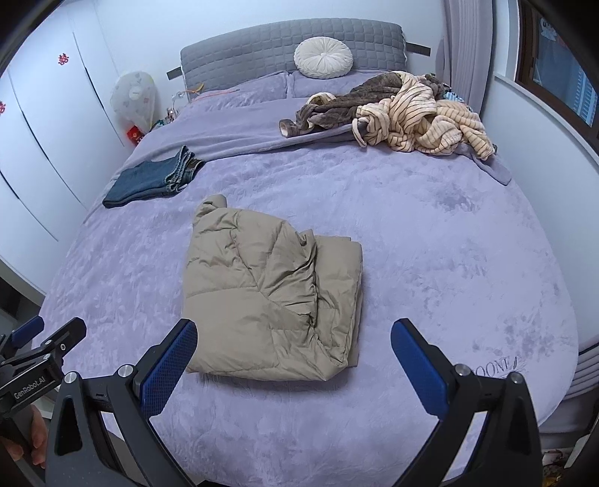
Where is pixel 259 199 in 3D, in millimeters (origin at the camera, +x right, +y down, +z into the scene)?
(-91, -149, 599)

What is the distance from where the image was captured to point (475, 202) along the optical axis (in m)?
0.488

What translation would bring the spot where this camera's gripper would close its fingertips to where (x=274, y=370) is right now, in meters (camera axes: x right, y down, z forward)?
(-0.026, 0.114, 0.142)

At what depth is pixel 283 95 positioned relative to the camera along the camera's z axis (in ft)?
3.686

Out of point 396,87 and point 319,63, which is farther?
point 319,63

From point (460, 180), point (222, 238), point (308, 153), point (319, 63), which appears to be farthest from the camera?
point (319, 63)

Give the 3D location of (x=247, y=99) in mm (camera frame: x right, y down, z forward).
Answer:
(-278, -935, 1131)

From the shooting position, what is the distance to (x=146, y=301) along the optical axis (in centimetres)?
46.1

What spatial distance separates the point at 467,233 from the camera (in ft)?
1.449

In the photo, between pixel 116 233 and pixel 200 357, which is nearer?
pixel 200 357

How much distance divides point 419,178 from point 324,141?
13.87 inches

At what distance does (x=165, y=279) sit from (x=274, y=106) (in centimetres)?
90.5

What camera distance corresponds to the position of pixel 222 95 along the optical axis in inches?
47.85

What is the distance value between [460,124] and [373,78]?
35.2cm

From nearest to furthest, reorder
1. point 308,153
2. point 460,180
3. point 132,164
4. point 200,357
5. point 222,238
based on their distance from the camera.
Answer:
point 200,357 < point 222,238 < point 460,180 < point 308,153 < point 132,164

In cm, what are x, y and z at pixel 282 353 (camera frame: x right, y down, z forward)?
(-1.5, 13.0, 28.6)

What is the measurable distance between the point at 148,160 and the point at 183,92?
38.27 inches

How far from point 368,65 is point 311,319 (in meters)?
1.711

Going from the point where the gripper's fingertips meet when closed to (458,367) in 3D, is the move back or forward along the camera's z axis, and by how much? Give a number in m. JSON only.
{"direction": "back", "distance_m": 0.065}

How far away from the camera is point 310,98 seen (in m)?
0.688

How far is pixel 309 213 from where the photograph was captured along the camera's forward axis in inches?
21.54

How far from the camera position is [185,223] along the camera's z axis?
57.7cm

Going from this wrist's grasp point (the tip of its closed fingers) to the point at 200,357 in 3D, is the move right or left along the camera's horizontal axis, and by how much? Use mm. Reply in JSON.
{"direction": "left", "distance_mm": 135}

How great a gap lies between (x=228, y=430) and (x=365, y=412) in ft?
0.732

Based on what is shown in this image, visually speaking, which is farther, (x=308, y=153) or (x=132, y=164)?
(x=132, y=164)

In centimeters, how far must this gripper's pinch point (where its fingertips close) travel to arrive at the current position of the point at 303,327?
19.4

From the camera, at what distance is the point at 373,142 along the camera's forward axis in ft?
2.231
